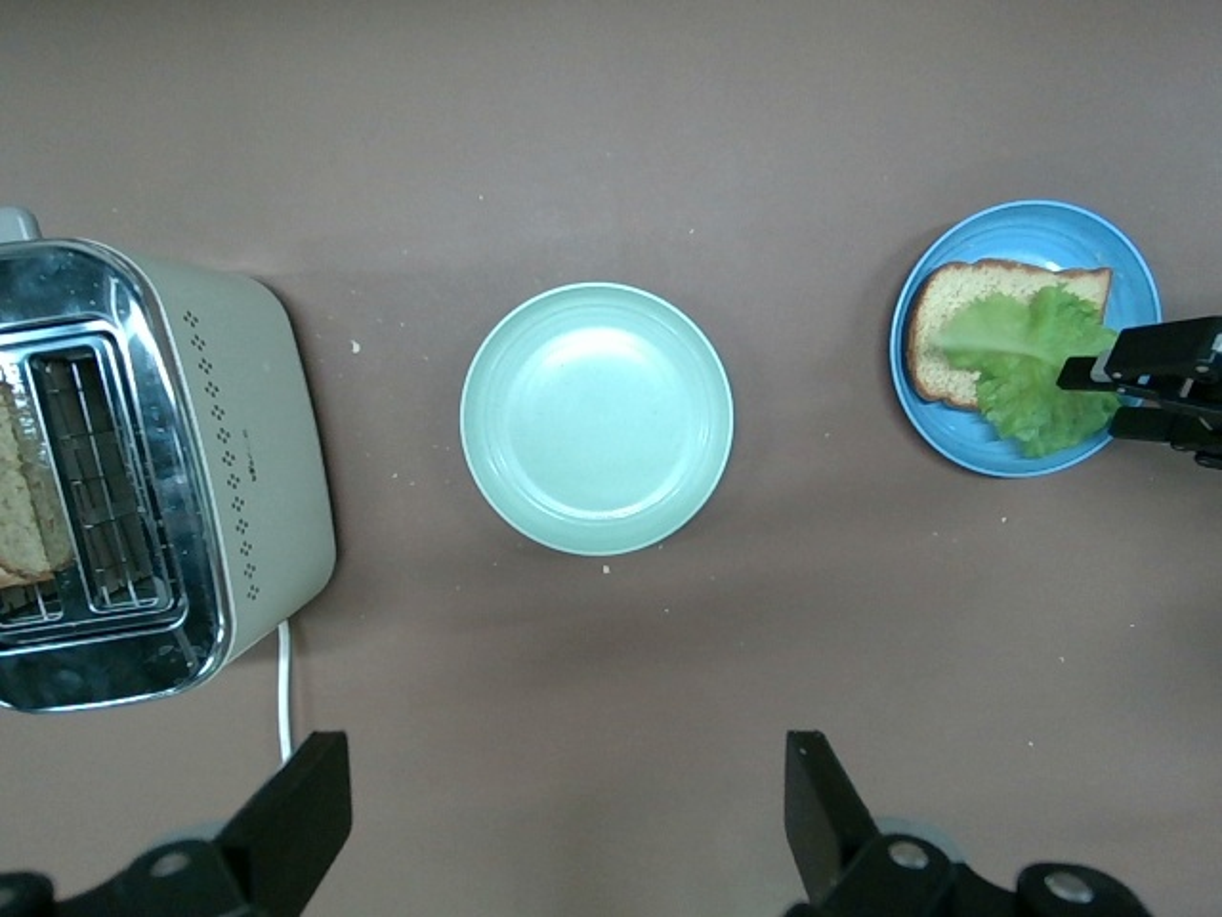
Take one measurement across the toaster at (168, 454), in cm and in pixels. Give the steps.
Physical span ~ 23.8 cm
Opposite edges: (168, 262), (168, 696)
Span in the image = 696 - 262 = 434 px
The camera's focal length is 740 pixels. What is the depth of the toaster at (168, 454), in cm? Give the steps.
Distance from the camera = focal length * physical span / span in the image = 740 * 23.8 / 434 = 40.6 cm
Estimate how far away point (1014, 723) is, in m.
0.601
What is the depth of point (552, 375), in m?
0.549
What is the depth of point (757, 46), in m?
0.525
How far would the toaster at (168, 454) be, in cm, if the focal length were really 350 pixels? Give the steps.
Distance from the camera = focal length * physical span / span in the image = 350 * 23.8 / 434 = 19.2 cm
